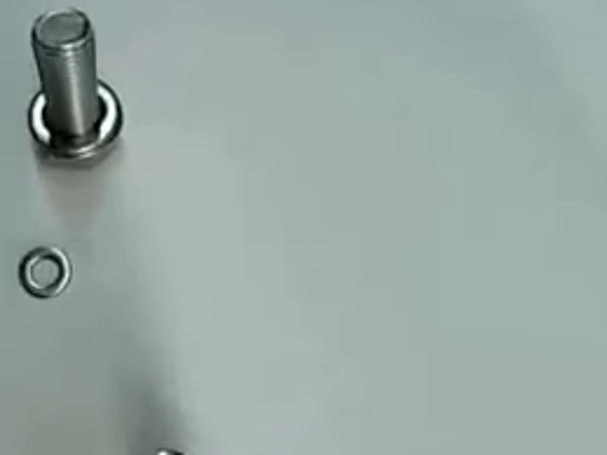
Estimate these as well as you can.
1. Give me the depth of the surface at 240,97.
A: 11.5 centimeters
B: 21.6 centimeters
B
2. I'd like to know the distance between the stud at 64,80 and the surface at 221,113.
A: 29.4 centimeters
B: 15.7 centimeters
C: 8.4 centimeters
C
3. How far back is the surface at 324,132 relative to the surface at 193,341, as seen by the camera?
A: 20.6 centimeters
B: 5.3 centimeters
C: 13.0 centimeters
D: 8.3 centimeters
B
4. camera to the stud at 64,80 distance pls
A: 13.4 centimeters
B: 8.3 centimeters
A
